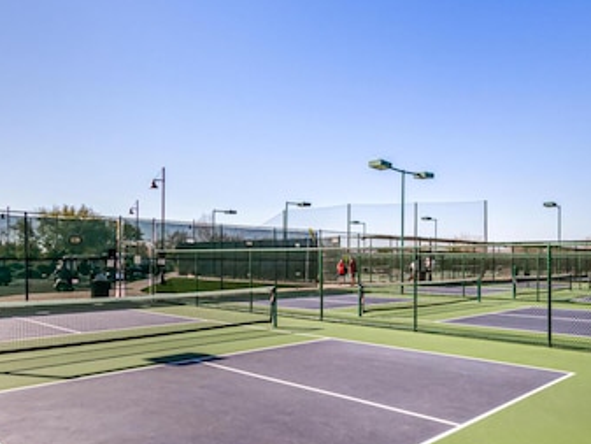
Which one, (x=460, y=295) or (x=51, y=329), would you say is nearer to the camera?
(x=51, y=329)

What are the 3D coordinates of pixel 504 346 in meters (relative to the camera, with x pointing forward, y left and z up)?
(11.01, -4.80, -2.87)

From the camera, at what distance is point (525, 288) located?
32.0 m

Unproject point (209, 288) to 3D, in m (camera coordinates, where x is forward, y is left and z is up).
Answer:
(31.68, 5.08, -4.22)

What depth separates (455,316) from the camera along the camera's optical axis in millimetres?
16563

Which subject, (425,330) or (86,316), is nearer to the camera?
(425,330)

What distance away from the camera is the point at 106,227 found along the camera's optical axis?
37.8 m

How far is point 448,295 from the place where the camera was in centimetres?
2545

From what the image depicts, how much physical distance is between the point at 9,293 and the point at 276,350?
21081mm

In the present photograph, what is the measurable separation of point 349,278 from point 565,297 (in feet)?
49.4

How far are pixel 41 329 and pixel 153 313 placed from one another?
13.5ft

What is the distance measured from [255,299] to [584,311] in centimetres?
1435

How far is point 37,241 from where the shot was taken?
107 feet

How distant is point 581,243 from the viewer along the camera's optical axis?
10.3 m

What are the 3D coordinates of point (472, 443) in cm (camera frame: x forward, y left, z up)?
(527, -196, -244)

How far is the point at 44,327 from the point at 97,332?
264 cm

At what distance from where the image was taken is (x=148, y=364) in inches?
386

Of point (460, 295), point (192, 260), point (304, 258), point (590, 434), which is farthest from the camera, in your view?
point (192, 260)

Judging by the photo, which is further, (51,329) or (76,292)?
(76,292)

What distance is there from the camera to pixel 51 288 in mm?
30589

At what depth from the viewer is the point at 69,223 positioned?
1440 inches

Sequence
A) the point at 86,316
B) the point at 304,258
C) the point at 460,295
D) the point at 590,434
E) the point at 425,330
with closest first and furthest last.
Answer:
the point at 590,434, the point at 425,330, the point at 86,316, the point at 460,295, the point at 304,258

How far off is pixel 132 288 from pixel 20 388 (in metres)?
24.2
